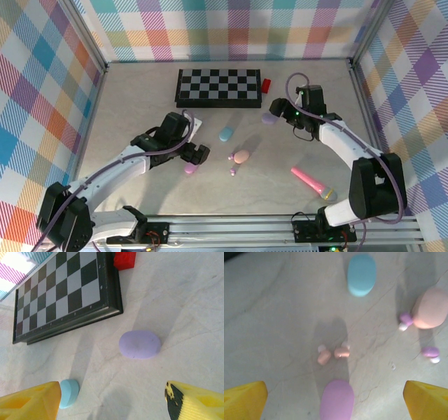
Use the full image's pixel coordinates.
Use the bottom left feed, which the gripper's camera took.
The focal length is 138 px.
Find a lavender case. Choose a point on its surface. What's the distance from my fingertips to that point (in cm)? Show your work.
Where the fingertips would meet: at (112, 388), depth ≈ 9.3 cm
Lavender case: at (140, 344), depth ≈ 18.8 cm
Forward = object depth - fingertip depth = 18.8 - 9.3 = 9.5 cm
Right of the fingertips ≈ 3.9 cm
Down from the fingertips ≈ -2.5 cm
Total distance = √(forward² + right² + down²) = √(9.5² + 3.9² + (-2.5)²) = 10.6 cm
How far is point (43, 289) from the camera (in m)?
0.337
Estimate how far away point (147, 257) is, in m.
0.226
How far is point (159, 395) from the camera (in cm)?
19.1
